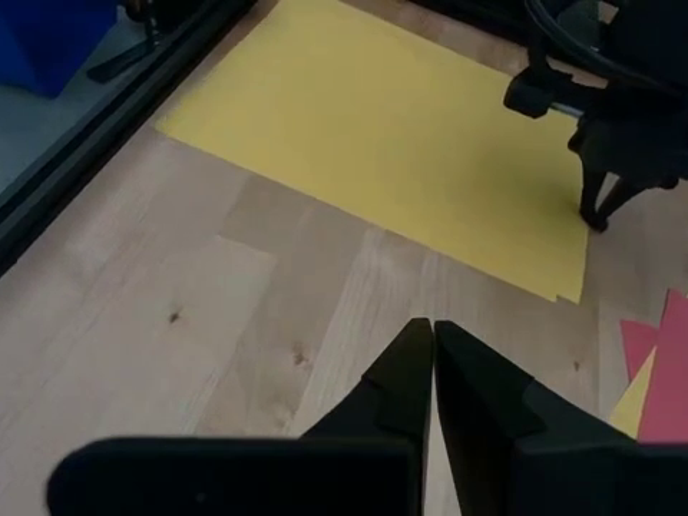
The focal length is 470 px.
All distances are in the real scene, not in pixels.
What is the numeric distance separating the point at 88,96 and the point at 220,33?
112.0 centimetres

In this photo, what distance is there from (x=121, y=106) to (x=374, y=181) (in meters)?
0.176

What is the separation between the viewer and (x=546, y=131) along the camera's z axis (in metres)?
0.411

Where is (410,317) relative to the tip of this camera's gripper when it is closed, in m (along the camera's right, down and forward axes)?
(0.021, 0.017, 0.177)

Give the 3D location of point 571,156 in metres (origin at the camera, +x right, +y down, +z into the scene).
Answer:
(0.203, -0.090, 0.397)

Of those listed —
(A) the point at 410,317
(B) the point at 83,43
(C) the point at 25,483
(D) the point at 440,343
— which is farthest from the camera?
(B) the point at 83,43

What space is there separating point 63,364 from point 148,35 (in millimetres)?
1492

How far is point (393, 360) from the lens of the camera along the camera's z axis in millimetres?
81

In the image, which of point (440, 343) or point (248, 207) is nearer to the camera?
point (440, 343)

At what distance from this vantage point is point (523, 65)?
0.465m

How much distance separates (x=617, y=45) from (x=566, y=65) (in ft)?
0.972

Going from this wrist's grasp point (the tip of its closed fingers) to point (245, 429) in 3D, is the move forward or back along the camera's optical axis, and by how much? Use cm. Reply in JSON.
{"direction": "forward", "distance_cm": 12.9}

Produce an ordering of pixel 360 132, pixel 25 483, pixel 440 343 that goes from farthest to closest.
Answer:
pixel 360 132 > pixel 25 483 > pixel 440 343

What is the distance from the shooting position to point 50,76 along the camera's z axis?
1273 millimetres

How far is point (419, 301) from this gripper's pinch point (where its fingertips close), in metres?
0.186

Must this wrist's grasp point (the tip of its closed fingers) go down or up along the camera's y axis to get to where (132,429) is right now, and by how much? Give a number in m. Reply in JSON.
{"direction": "down", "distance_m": 0.062}

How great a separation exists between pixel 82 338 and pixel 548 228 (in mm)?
313

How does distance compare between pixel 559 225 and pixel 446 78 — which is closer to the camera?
pixel 559 225

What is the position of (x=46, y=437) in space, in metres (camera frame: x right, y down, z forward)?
(-0.135, 0.082, 0.223)

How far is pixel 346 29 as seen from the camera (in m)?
0.440

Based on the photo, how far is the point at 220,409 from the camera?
240 mm

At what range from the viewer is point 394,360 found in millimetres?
81

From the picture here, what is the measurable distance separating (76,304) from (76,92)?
129.7 cm

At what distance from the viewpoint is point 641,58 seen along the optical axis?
208 mm

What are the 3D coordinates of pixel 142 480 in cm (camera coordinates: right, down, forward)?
(-1.5, 1.7, 3.6)

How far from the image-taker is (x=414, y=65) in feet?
1.407
